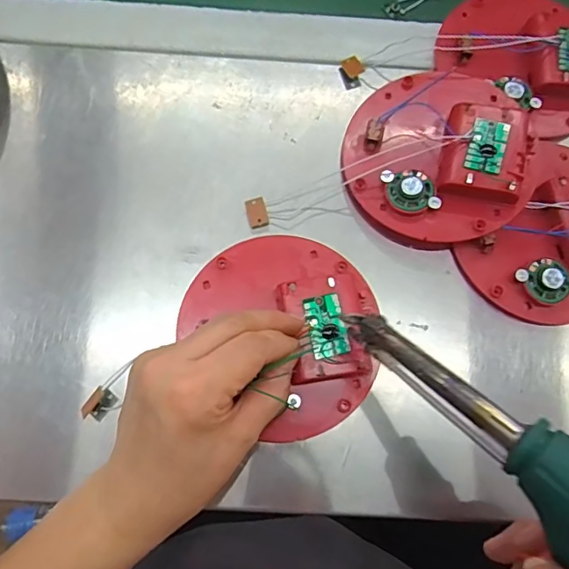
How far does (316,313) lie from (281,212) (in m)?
0.08

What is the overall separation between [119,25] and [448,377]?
32.8 cm

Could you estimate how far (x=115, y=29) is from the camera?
369 mm

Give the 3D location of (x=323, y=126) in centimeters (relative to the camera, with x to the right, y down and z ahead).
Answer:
(2.7, -11.0, 35.7)

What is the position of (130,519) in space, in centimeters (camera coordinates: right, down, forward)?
(-7.1, 10.9, 23.9)

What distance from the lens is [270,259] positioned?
32.4 centimetres

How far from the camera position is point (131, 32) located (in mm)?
370

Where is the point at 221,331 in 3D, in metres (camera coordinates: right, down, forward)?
(-0.031, 0.023, 0.254)

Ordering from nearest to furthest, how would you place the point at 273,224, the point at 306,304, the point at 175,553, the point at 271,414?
the point at 271,414
the point at 306,304
the point at 273,224
the point at 175,553

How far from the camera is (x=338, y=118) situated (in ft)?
1.18

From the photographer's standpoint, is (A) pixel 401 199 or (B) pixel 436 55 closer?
(A) pixel 401 199

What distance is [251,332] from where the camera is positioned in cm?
25.9

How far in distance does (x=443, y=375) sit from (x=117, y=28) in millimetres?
326

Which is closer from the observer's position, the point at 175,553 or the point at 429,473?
the point at 429,473

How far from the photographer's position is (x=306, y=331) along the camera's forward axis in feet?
0.97

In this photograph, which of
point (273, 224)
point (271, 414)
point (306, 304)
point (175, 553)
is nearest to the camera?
point (271, 414)

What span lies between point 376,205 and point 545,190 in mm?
111

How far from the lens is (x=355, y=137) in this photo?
1.152 ft

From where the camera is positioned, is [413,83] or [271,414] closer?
[271,414]

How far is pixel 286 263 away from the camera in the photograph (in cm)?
32.4

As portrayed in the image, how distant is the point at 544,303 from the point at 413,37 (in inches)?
8.32

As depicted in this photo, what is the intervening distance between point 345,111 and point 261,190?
0.08 meters

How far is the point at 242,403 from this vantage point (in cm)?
26.1
